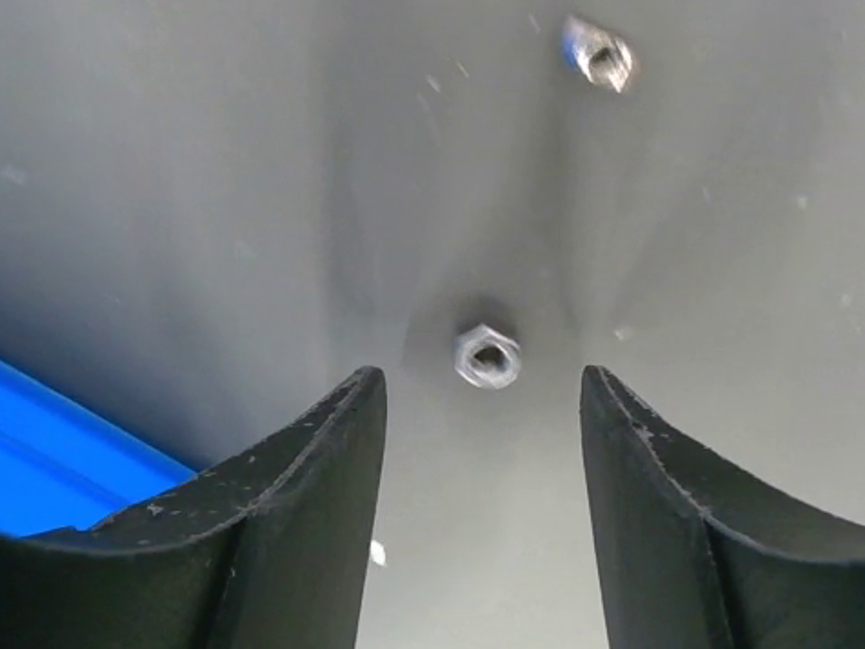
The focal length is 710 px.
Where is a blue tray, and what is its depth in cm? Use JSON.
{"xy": [17, 460], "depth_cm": 14.5}
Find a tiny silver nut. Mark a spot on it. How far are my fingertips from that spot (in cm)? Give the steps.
Where the fingertips would meet: at (481, 381), depth ≈ 14.9 cm
Tiny silver nut: at (486, 351), depth ≈ 15.9 cm
Forward = object depth − fingertip depth = 15.9 − 14.9 = 1.0 cm
Right of the fingertips ≈ 0.1 cm
Down from the fingertips ≈ -0.5 cm
Straight-line distance = √(forward² + right² + down²) = √(1.0² + 0.1² + (-0.5)²) = 1.1 cm
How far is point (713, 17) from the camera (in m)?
0.127
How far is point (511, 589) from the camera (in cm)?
19.3
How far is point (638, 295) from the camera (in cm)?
15.2
